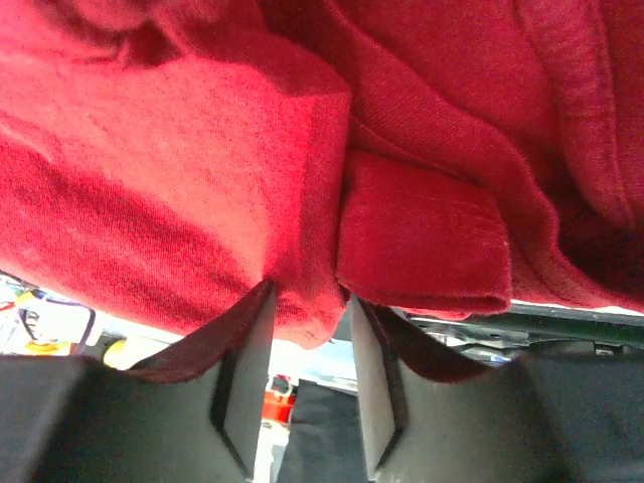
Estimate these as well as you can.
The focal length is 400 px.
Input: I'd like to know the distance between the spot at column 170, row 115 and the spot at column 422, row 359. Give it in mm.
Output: About 87 millimeters
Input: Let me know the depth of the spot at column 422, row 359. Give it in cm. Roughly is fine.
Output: About 8 centimeters
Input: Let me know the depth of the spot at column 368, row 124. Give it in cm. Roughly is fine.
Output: About 9 centimeters
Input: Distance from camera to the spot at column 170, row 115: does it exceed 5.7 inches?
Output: No
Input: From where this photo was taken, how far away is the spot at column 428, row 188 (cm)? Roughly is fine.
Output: About 10 centimeters
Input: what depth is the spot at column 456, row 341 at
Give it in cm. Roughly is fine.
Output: About 22 centimeters
